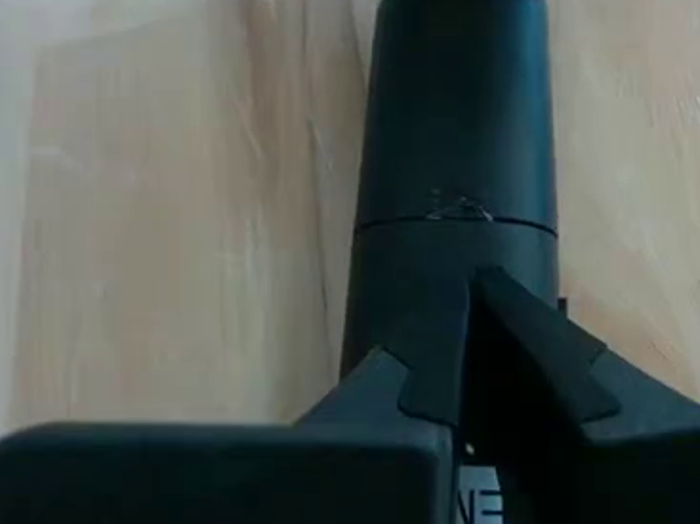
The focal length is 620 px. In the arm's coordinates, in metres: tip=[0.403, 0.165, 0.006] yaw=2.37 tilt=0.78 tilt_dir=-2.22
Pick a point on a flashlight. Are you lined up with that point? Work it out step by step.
Flashlight: pixel (452, 120)
Where the gripper would land, going straight down: (485, 318)
Gap right in the image ~ -0.004 m
Gap up in the image ~ 0.035 m
Image right, in the arm's axes = (cos(yaw), sin(yaw)) = (cos(2.37), sin(2.37)) = (-0.717, 0.697)
Image up, in the arm's axes = (-sin(yaw), cos(yaw)) = (-0.697, -0.717)
Move = gap right * image right + gap up * image up = -0.004 * (-0.717, 0.697) + 0.035 * (-0.697, -0.717) = (-0.022, -0.028) m
New position = tip + move = (0.403, 0.165) + (-0.022, -0.028) = (0.381, 0.137) m
Length of the move = sqrt((-0.022)**2 + (-0.028)**2) = 0.036 m
Lined up (within 0.02 m)? 0.036 >= 0.02, so no
